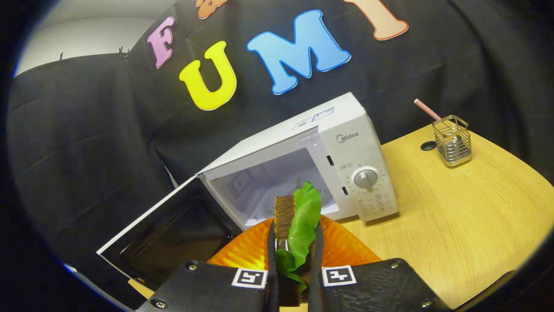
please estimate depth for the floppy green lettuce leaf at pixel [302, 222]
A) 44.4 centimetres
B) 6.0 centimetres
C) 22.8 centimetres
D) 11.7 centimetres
D)

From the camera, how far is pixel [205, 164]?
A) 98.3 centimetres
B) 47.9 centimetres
A)

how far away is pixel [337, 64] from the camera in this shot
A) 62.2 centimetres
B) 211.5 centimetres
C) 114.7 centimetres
A)

